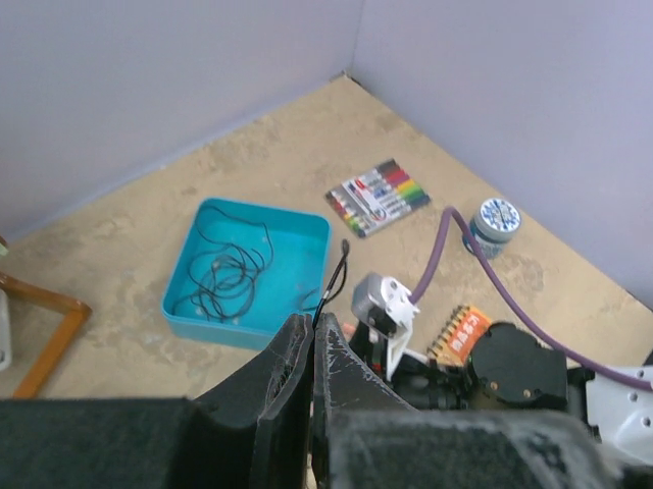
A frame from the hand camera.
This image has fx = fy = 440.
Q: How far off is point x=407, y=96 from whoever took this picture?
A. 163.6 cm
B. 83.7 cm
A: B. 83.7 cm
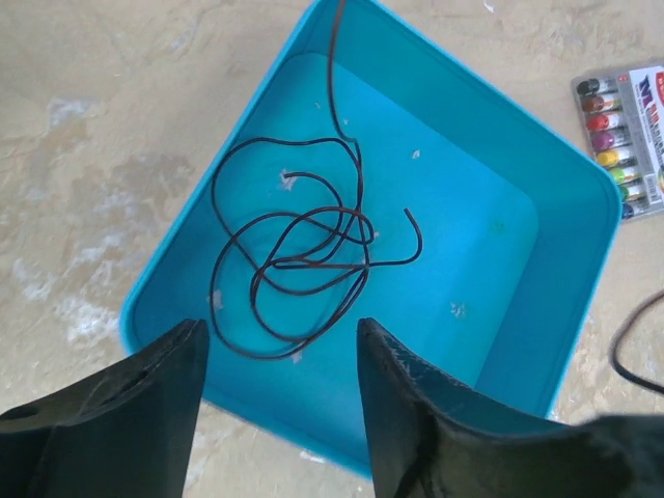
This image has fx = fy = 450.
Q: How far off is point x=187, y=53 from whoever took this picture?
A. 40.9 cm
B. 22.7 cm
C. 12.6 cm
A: B. 22.7 cm
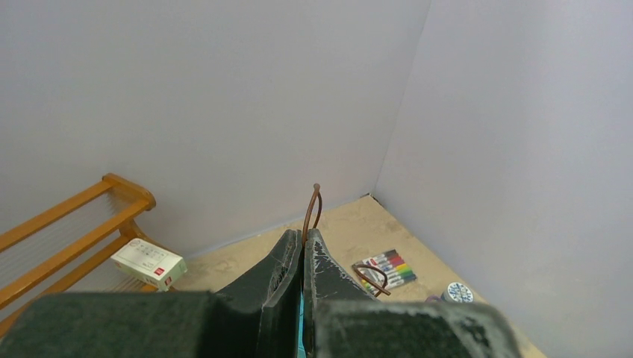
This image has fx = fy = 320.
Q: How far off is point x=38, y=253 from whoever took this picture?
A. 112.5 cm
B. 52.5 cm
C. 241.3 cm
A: B. 52.5 cm
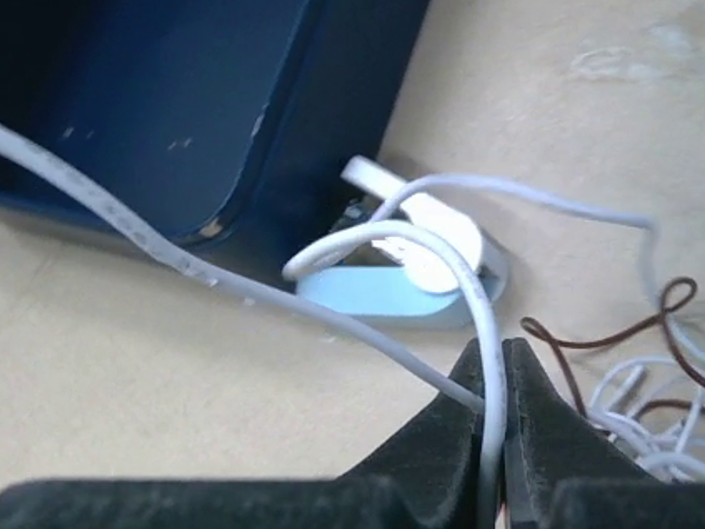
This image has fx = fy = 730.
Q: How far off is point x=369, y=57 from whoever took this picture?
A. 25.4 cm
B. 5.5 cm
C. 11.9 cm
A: A. 25.4 cm
